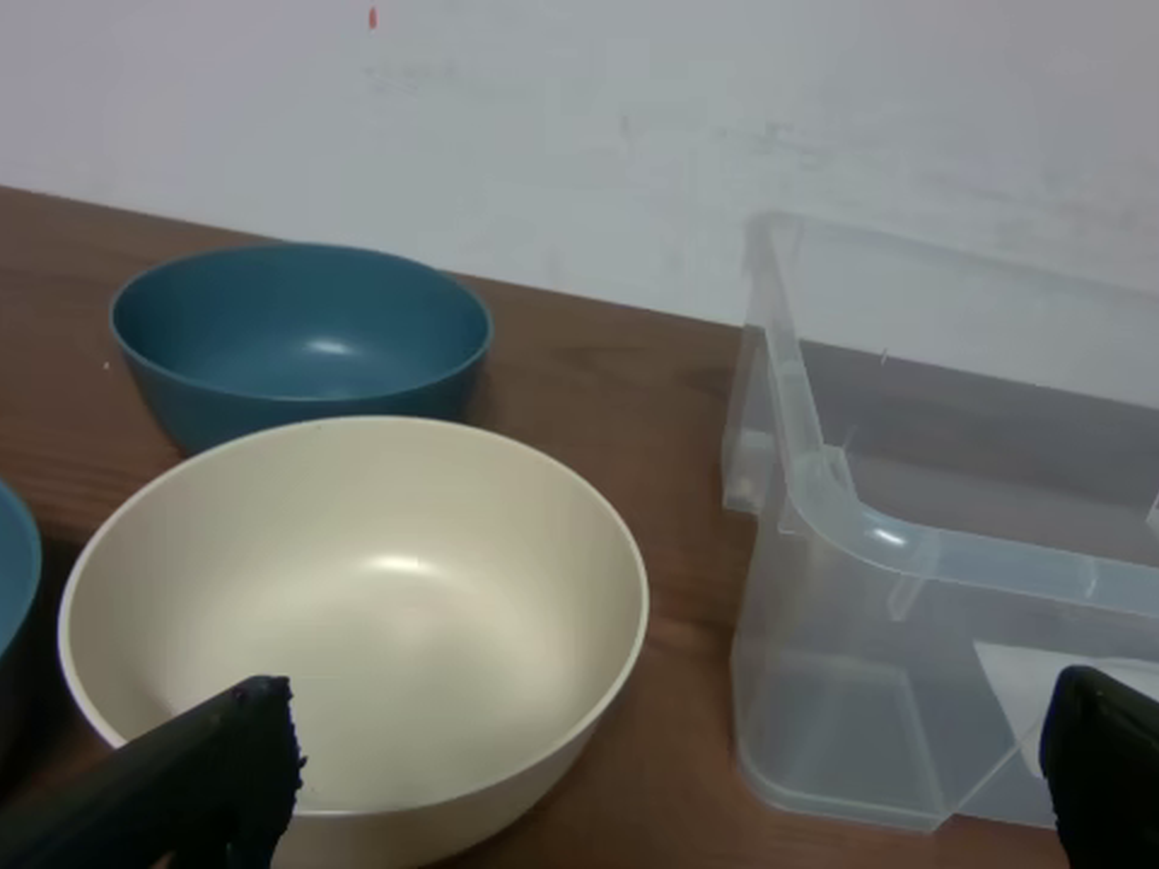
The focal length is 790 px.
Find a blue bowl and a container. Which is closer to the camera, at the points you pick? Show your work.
Blue bowl: at (276, 334), depth ≈ 43.2 cm
Container: at (1066, 471), depth ≈ 48.0 cm
Depths: 43.2 < 48.0
Answer: blue bowl
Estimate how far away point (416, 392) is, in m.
0.328
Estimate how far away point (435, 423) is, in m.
0.306
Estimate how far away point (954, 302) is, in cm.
42.6
